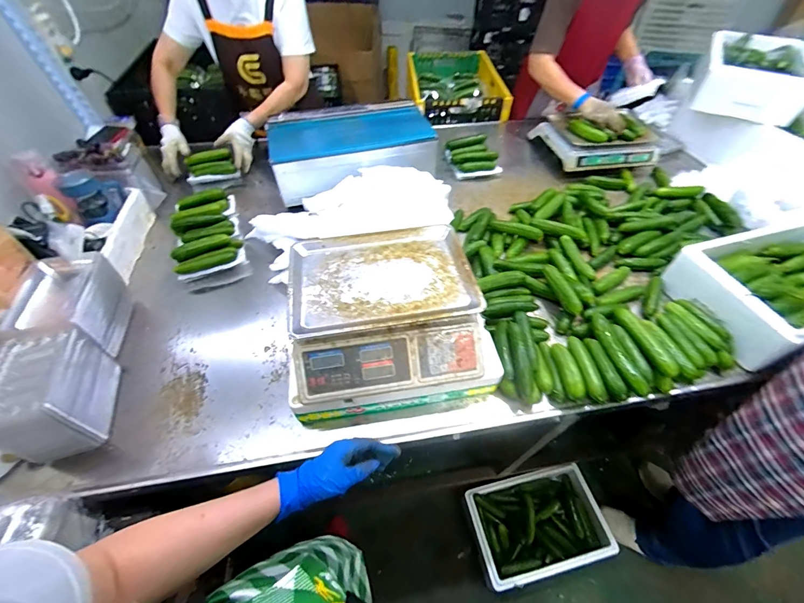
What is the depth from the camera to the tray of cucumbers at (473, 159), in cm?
122.5
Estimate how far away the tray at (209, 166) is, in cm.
115.5
